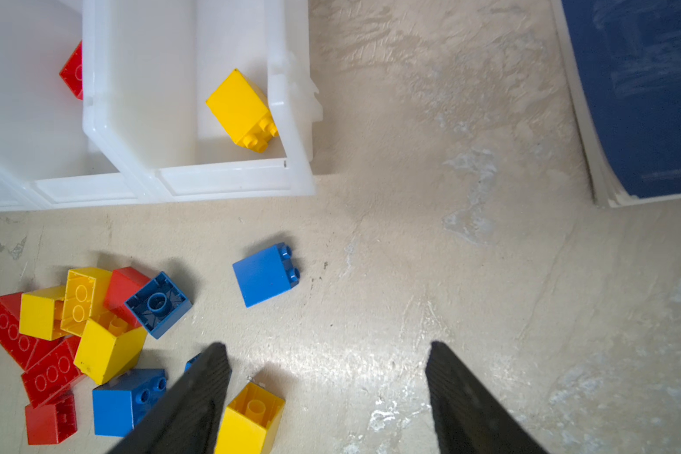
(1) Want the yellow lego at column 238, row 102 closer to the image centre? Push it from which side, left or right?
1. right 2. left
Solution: 2.
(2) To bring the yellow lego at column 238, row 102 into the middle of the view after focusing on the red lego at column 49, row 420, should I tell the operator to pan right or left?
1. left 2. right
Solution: 2.
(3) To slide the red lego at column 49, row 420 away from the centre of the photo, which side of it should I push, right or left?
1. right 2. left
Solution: 1.
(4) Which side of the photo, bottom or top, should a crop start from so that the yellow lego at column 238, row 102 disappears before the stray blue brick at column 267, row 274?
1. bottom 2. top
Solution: 2.
